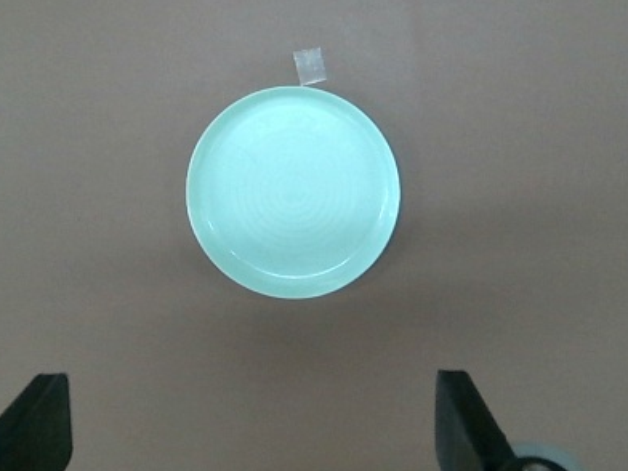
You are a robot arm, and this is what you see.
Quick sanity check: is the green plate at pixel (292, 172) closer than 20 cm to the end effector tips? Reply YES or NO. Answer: NO
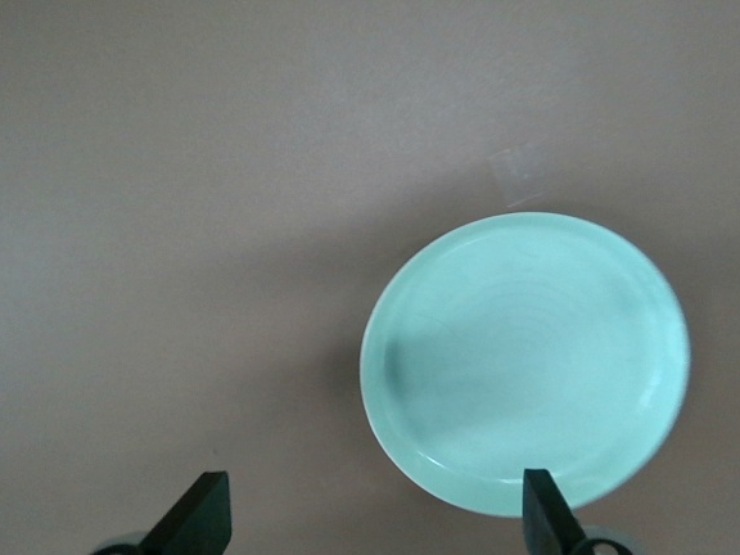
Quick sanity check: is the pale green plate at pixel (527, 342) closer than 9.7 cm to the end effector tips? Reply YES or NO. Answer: NO
